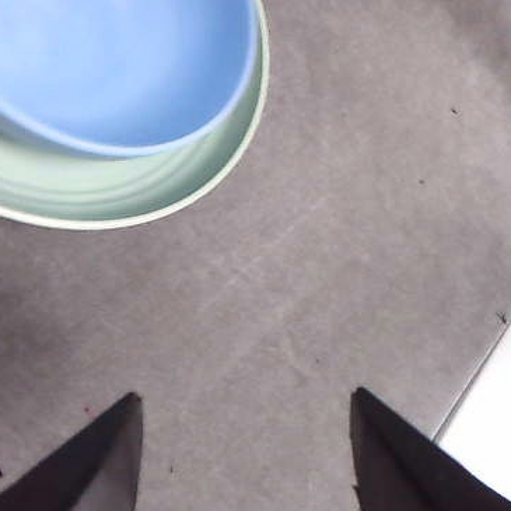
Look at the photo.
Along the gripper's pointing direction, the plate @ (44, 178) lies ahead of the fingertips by 18.5 cm.
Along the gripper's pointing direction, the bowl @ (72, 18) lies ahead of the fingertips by 25.1 cm.
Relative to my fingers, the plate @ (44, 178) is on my left.
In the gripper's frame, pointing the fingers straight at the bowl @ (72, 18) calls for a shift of 9.3 cm to the left and 7.1 cm up.
